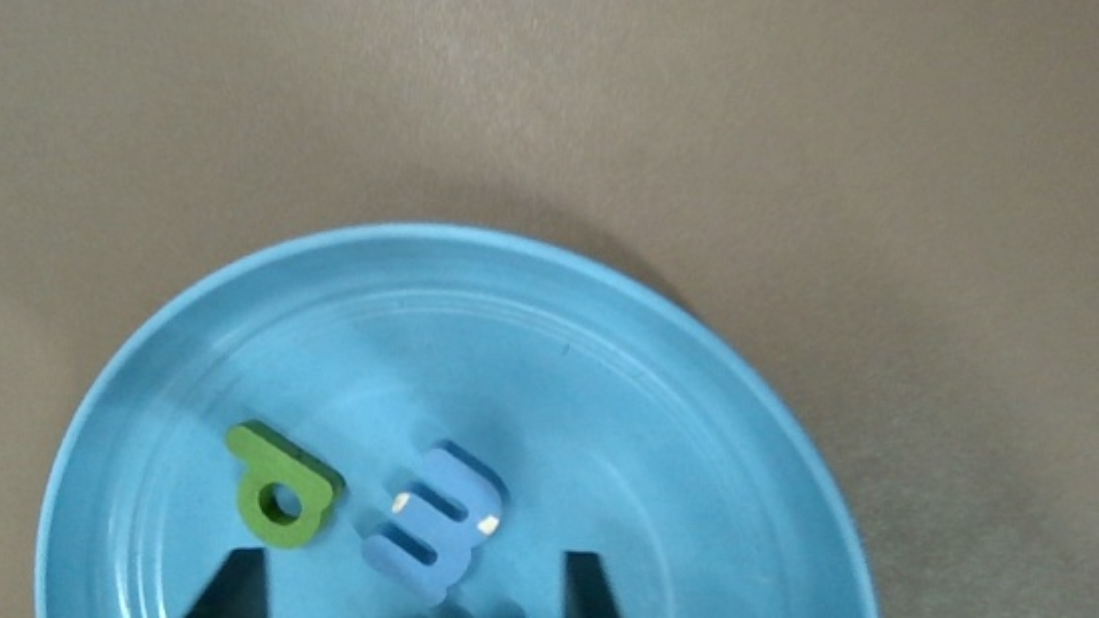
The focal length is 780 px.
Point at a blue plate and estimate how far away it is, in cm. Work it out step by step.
Location: (381, 343)
Edges: (43, 510), (844, 510)
Apparent size = 844 - 43 = 801 px
True size ≈ 18.6 cm
Depth = focal length · true size / apparent size = 780 · 18.6 / 801 = 18.1 cm
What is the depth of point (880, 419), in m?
0.179
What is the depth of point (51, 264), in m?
0.210
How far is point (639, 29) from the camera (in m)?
0.176
